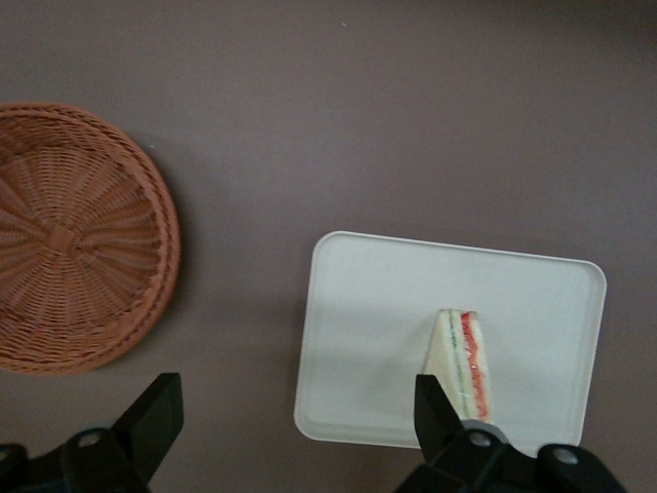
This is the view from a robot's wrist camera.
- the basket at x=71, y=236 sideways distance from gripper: 28.7 centimetres to the left
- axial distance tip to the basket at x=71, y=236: 30.3 centimetres
